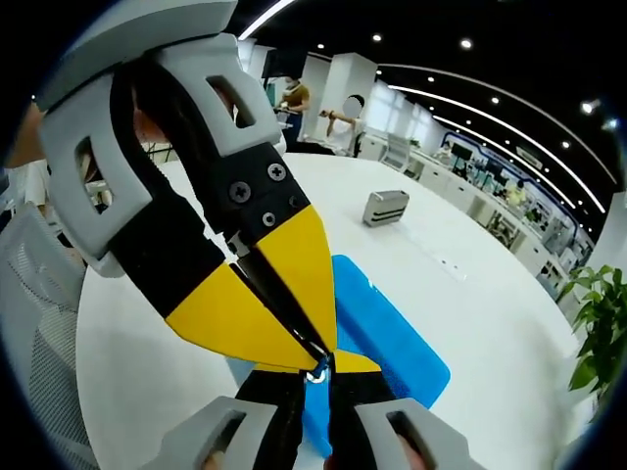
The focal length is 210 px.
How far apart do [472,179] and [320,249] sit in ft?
17.153

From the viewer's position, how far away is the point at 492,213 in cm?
288.4

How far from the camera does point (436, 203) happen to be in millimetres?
690

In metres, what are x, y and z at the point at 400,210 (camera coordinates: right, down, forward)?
(0.182, -0.084, 0.419)

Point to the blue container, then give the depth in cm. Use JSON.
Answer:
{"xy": [391, 343], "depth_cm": 17.5}

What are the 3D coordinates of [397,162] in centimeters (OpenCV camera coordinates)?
(105.7, -113.6, 239.6)

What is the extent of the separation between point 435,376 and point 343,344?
9.7 centimetres

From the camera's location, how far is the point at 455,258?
0.391 meters

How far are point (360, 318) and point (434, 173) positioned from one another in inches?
98.45

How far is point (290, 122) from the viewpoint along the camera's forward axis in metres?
2.010

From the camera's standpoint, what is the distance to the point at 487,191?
3.263m

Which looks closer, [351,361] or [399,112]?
[351,361]

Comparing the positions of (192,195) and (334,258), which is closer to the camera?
(334,258)

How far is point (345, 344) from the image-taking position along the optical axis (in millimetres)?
191

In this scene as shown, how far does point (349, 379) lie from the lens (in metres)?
0.072

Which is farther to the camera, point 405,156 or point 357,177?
point 405,156

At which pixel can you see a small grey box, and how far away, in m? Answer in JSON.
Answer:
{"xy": [385, 208], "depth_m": 0.384}

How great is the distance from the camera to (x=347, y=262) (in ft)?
0.702

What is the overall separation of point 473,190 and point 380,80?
352.9 cm
